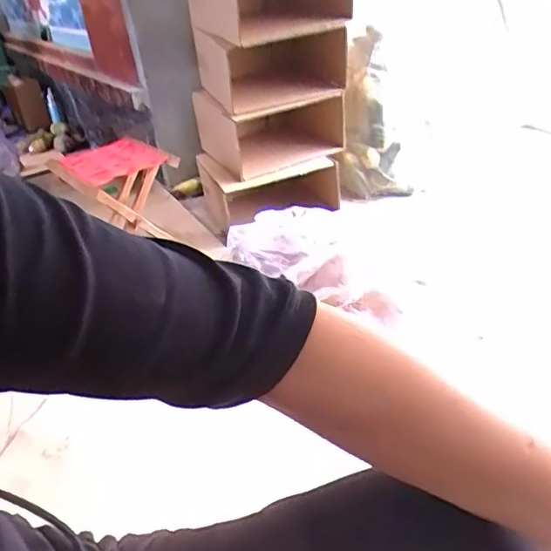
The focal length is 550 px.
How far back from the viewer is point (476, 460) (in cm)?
27.9

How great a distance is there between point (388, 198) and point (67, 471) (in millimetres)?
1517

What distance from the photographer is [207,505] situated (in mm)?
608

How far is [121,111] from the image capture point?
7.897 feet

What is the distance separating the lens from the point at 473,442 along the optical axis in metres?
0.28

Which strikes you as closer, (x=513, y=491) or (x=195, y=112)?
(x=513, y=491)

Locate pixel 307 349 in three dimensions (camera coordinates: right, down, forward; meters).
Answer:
(0.018, 0.041, 0.308)

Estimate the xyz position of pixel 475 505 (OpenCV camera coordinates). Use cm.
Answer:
(10.8, 12.4, 29.7)

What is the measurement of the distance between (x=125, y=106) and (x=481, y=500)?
2339 millimetres

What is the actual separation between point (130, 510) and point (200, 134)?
4.882 feet

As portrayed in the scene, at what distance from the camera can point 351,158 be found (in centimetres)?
189.8

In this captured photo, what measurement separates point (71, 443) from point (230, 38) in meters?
1.21

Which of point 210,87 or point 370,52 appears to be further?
point 370,52

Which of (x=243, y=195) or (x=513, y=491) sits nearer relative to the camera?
(x=513, y=491)

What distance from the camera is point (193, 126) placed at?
1.94 metres

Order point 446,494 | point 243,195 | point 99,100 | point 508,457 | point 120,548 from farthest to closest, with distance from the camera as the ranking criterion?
point 99,100
point 243,195
point 120,548
point 446,494
point 508,457

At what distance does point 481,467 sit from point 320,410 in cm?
8.8

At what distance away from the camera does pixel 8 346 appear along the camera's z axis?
0.23 m

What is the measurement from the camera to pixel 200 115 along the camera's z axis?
186.6 centimetres

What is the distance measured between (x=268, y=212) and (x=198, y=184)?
0.57m

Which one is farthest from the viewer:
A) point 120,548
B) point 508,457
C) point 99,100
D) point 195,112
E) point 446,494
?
point 99,100

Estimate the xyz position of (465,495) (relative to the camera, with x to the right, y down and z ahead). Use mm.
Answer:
(102, 118, 295)

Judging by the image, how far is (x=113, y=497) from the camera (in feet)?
2.05
